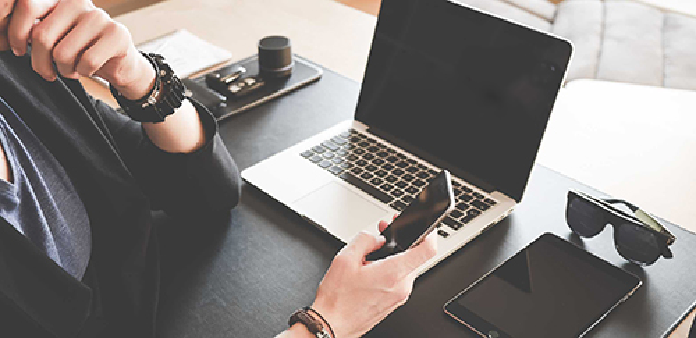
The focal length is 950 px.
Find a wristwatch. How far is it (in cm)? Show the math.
Location: (156, 96)
Edges: (134, 118), (173, 71)
Size in the image = √((173 - 134)² + (118 - 71)²) = 61 px
Actual size ≈ 7.6 cm
Depth = focal length × actual size / size in the image = 950 × 7.6 / 61 = 118.4 cm
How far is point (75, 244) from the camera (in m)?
1.129
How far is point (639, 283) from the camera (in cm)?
113.9
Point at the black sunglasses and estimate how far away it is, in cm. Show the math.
Location: (625, 226)
Edges: (568, 203), (671, 252)
Size in the image = √((671 - 568)² + (252 - 203)²) = 114 px
Actual size ≈ 14.0 cm
Depth = focal length × actual size / size in the image = 950 × 14.0 / 114 = 116.7 cm
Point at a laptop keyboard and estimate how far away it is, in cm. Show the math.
Location: (391, 175)
Edges: (316, 145), (482, 213)
Size in the image = √((482 - 316)² + (213 - 145)²) = 179 px
Actual size ≈ 24.9 cm
Depth = focal length × actual size / size in the image = 950 × 24.9 / 179 = 132.2 cm
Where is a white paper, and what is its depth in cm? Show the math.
Location: (184, 53)
Edges: (93, 77), (231, 53)
Size in the image = √((231 - 93)² + (77 - 53)²) = 140 px
Actual size ≈ 24.6 cm
Depth = focal length × actual size / size in the image = 950 × 24.6 / 140 = 166.9 cm
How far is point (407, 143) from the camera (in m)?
1.362
